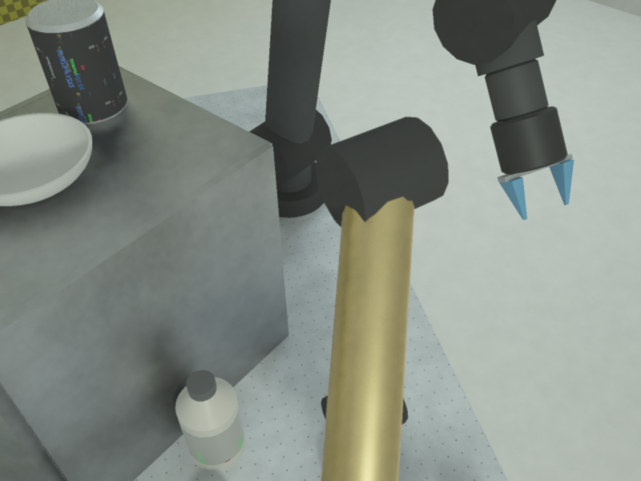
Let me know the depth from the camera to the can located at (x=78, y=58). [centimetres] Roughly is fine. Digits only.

61

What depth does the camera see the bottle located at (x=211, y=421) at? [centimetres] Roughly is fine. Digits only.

65

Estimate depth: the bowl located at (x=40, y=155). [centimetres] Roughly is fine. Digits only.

62

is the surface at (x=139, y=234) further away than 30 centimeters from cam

Yes.

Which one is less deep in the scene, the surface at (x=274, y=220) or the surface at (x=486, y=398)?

surface at (x=274, y=220)

